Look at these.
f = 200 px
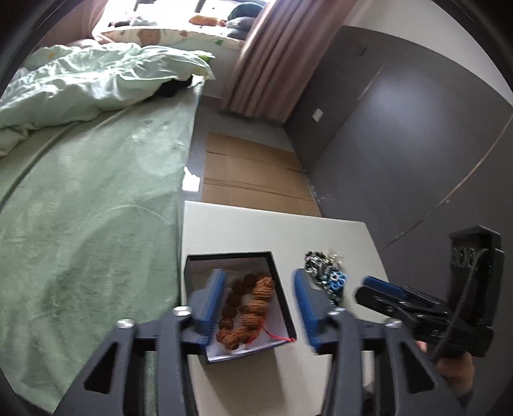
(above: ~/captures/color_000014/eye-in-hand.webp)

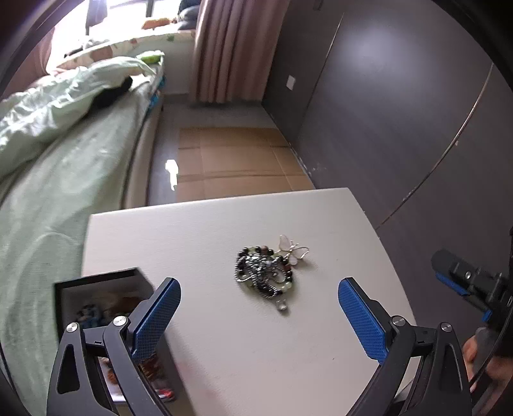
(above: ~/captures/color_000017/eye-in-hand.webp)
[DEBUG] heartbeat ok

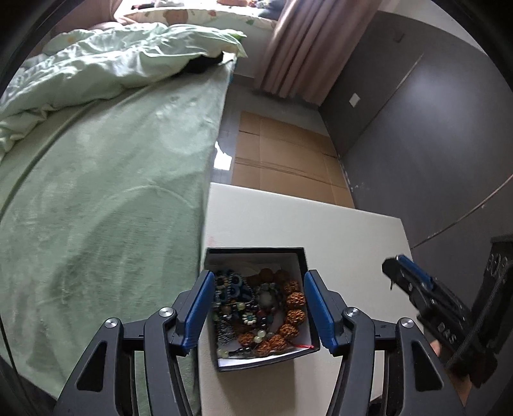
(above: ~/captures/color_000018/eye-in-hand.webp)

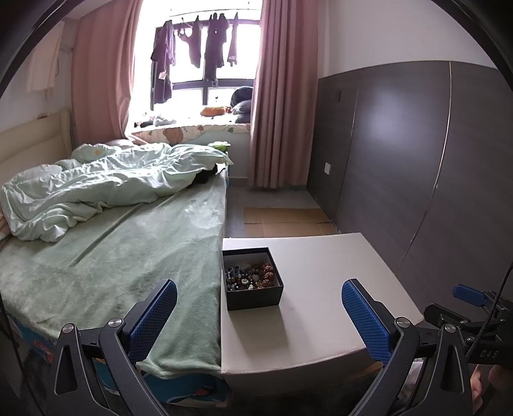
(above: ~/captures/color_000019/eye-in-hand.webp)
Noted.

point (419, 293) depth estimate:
59cm.
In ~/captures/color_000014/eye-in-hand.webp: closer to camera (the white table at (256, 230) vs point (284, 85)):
The white table at (256, 230).
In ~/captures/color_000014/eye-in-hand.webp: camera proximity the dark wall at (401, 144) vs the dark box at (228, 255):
The dark box.
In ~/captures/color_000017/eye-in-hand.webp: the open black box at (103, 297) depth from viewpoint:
14cm.
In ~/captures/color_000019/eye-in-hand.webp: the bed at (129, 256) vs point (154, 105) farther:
Point (154, 105).
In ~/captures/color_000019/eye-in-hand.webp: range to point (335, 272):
44cm.
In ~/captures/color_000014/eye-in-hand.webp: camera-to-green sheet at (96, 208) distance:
22cm.
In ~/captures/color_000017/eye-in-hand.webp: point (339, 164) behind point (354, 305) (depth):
71cm.
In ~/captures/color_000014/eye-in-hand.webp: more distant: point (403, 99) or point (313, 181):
Point (313, 181).
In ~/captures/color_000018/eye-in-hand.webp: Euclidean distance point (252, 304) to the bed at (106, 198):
23cm.
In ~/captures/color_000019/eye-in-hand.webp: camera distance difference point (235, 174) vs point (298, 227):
50cm.
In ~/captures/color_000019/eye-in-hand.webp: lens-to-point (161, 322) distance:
8cm.
